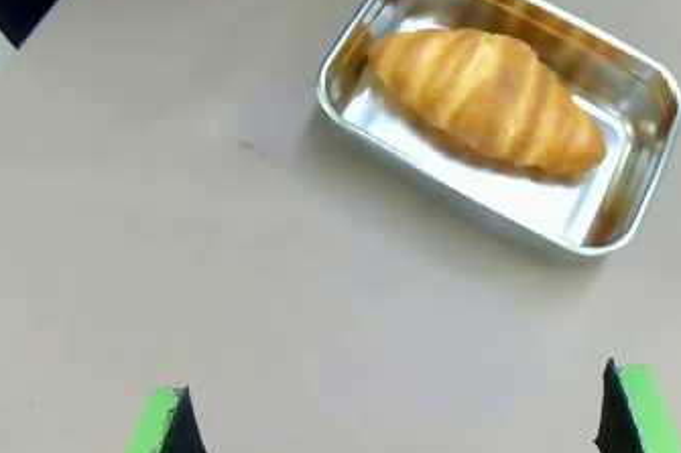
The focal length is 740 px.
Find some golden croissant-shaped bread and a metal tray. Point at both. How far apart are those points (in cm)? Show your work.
Golden croissant-shaped bread: at (476, 86), depth ≈ 40.3 cm
Metal tray: at (584, 218), depth ≈ 42.0 cm
Gap across the image ≈ 9.9 cm
Depth gap = 42.0 - 40.3 = 1.7 cm
Total distance = √(gap across the image² + depth gap²) = √(9.9² + 1.7²) = 10.0 cm
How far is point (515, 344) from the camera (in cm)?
39.4
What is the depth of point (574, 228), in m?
0.417
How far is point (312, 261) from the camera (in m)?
0.403
